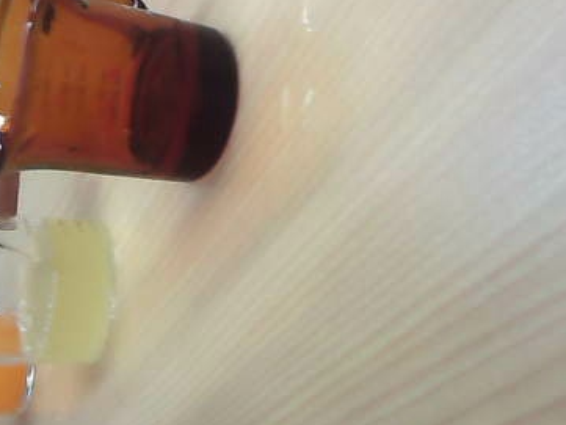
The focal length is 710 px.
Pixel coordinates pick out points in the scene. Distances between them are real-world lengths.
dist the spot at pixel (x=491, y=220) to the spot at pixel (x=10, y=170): 12.5 centimeters.
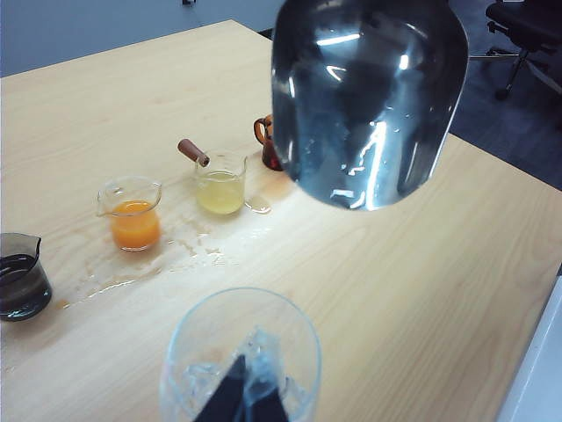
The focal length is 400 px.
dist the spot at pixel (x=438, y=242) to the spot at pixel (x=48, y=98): 60.8 centimeters.
